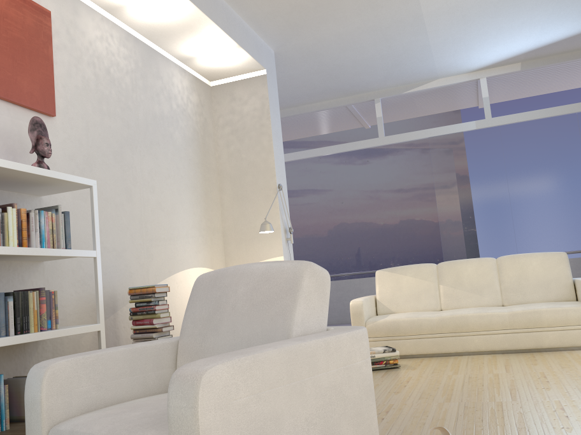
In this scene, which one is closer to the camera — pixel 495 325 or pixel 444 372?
pixel 444 372

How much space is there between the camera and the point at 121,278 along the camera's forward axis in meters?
4.57

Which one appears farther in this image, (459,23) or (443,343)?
(459,23)

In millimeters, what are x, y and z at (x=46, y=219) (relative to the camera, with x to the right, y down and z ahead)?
(-1434, 9, 3314)

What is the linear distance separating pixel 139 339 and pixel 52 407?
2.36 metres

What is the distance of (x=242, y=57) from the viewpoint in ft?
19.9

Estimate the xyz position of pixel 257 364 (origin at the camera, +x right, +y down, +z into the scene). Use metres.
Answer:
(-0.09, 0.41, 1.59)

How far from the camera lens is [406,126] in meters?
15.3

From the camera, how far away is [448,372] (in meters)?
4.22

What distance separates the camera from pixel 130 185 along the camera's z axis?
4.86 m

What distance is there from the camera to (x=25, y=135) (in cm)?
378

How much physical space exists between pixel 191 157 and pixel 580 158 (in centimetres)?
528

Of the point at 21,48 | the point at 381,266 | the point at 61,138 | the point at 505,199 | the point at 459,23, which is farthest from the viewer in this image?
the point at 381,266

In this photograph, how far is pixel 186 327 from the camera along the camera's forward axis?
91.3 inches

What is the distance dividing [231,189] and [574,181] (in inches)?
185

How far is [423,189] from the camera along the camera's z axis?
14658mm

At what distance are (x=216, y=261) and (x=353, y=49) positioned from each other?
313 cm

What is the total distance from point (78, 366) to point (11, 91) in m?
2.38

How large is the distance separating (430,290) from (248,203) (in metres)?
2.21

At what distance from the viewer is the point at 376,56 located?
7.31 metres

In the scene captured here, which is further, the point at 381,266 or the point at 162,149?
the point at 381,266

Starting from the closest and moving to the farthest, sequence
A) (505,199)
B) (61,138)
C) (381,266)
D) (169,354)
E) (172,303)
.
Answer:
(169,354), (61,138), (172,303), (505,199), (381,266)

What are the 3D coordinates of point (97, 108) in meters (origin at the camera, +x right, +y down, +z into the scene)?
(-1.56, -0.88, 4.56)
